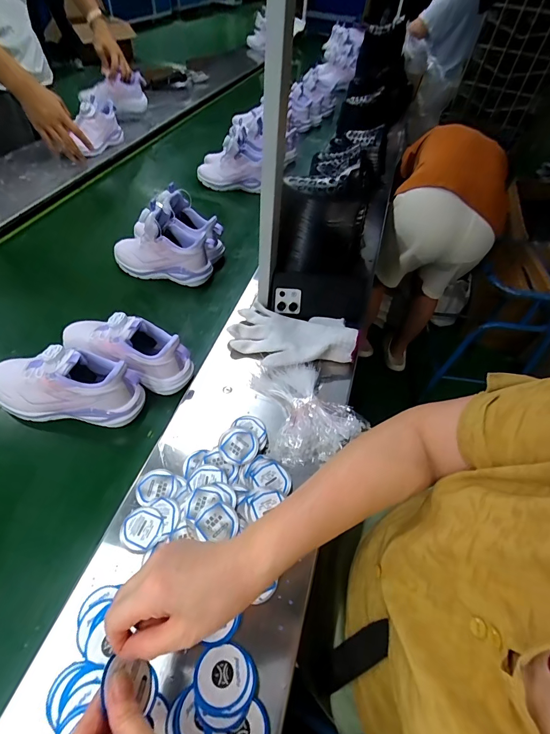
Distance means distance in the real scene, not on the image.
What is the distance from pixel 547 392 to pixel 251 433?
32.2cm

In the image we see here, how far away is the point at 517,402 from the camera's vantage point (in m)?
0.270

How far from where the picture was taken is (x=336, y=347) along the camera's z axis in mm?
557

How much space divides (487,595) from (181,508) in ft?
1.016

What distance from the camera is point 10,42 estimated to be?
0.943m

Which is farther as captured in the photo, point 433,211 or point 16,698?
point 433,211

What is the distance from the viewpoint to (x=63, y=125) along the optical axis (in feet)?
2.989

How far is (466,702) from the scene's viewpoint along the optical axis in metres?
0.219

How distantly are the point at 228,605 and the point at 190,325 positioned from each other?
0.487 metres

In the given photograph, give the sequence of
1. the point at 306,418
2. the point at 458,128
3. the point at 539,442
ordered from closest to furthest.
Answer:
the point at 539,442 < the point at 306,418 < the point at 458,128

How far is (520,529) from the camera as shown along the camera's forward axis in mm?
234

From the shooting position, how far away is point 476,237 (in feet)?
3.236

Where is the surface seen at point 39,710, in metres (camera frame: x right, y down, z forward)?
(-0.205, 0.299, 0.308)

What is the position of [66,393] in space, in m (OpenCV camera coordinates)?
(-0.274, 0.035, 0.464)

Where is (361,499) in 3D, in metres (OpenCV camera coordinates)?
(0.079, 0.120, 0.323)

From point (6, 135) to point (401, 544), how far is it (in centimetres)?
140.9

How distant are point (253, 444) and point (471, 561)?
0.268m

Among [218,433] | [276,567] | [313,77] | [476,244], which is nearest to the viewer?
[276,567]

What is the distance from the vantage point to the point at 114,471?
18.44 inches

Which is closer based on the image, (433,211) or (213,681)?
(213,681)

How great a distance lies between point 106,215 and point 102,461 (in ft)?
2.893

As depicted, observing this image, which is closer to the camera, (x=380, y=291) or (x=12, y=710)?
(x=12, y=710)

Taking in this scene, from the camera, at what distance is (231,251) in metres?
0.833
